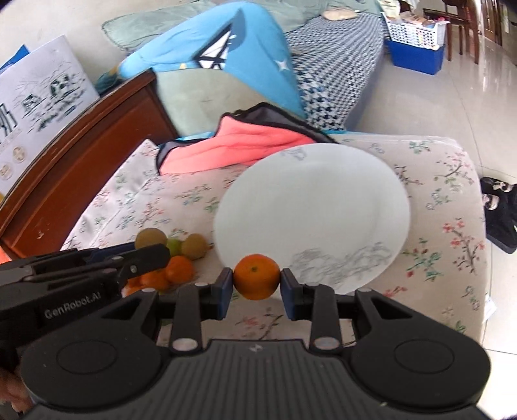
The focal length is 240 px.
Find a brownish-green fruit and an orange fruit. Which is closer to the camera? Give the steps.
Brownish-green fruit: pixel (194, 247), depth ≈ 24.4 cm
Orange fruit: pixel (255, 274), depth ≈ 12.8 cm
Depths: 12.8 < 24.4
Answer: orange fruit
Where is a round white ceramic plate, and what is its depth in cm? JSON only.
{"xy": [327, 210], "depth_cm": 23.9}
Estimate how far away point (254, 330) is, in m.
0.184
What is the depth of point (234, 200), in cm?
28.0
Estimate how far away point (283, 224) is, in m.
0.246
